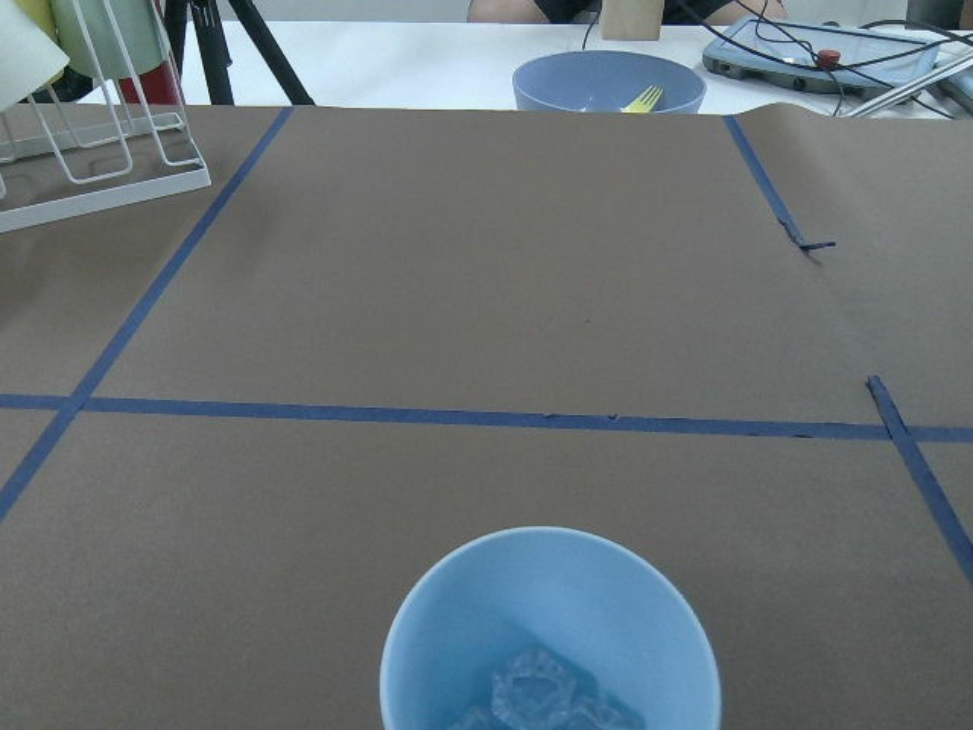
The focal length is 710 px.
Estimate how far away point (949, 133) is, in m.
0.60
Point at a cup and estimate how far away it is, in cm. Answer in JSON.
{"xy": [566, 592], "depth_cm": 20.0}
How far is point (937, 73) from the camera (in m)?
0.89
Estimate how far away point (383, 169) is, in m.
0.55
